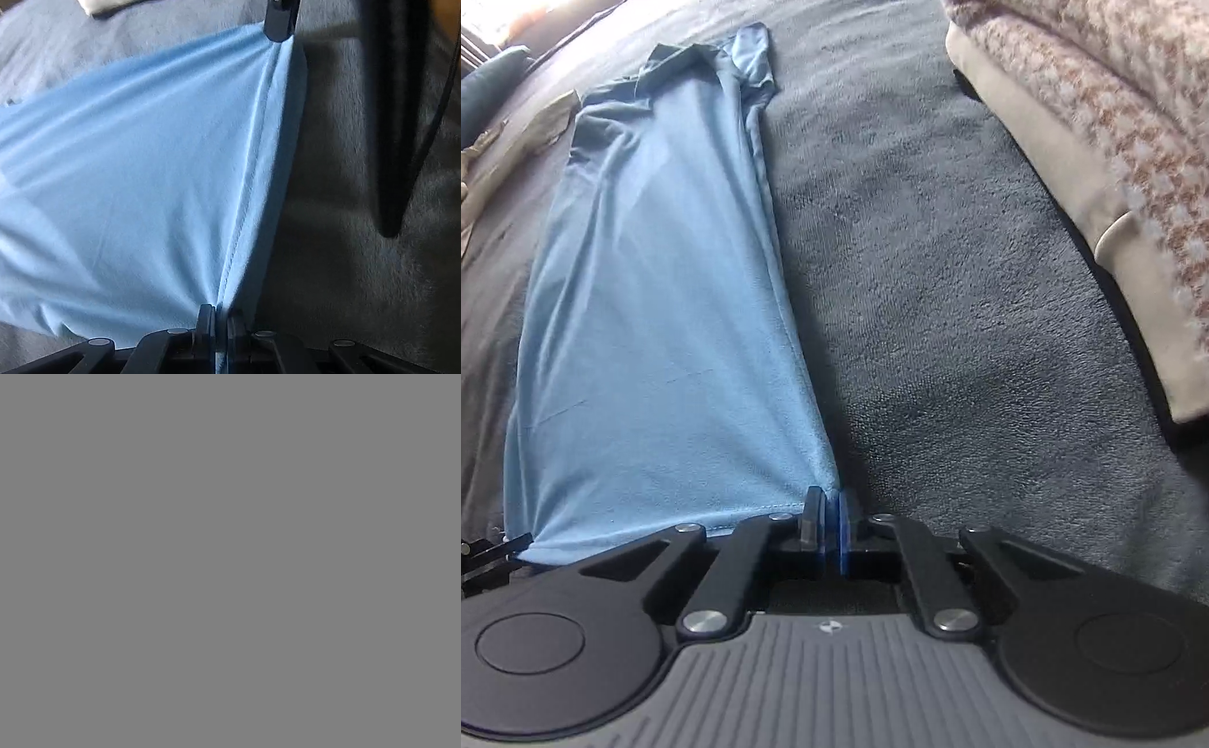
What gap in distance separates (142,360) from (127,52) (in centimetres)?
34.9

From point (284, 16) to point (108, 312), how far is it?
0.758 ft

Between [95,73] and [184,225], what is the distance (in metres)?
0.22

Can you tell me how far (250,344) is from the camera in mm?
104

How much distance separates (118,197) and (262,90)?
125 mm

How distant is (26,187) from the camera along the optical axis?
0.972 ft

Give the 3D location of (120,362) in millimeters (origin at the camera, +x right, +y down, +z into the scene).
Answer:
(-30, 46, 86)

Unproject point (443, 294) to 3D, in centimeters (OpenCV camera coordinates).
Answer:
(10.4, 4.8, 14.9)

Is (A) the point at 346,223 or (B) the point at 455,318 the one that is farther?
(A) the point at 346,223

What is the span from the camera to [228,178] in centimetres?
22.2

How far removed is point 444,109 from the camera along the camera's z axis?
0.675 feet

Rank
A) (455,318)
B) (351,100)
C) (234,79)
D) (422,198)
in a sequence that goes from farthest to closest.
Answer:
(234,79), (351,100), (422,198), (455,318)

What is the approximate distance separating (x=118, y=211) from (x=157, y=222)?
0.04 metres

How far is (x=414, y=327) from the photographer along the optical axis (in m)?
0.14

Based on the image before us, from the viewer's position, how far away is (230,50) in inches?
11.27

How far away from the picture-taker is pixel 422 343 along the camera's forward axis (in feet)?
0.46

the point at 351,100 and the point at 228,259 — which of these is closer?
the point at 228,259

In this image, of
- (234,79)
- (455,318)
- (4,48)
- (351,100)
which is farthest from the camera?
(4,48)

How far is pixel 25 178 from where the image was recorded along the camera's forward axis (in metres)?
0.30

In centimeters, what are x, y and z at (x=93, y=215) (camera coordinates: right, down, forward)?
(-9.9, 1.9, 24.8)

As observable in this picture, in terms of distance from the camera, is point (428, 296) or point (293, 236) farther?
point (293, 236)

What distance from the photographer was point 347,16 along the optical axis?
0.28m

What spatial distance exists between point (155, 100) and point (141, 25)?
16.0cm
